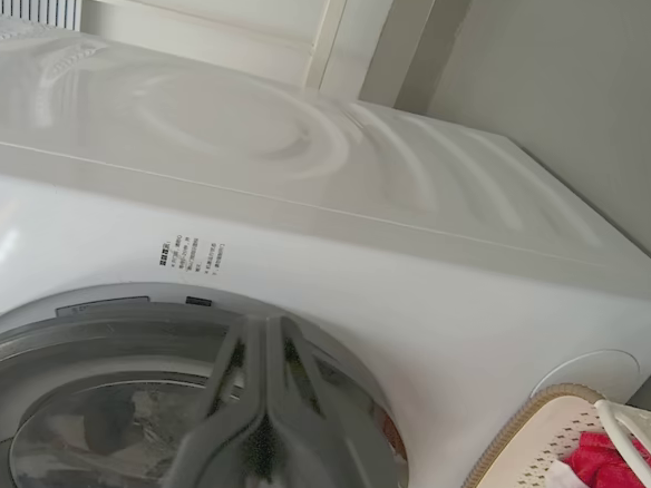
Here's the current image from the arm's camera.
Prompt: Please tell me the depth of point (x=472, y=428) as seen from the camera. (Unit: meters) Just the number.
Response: 0.560

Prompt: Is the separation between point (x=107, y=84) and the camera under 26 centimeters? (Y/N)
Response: N

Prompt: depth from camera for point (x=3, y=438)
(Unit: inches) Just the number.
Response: 18.1

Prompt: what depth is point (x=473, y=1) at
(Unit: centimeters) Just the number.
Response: 110.8

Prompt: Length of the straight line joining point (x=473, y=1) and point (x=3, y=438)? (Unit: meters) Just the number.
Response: 1.079

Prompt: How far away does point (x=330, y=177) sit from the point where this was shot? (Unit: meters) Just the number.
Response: 0.508

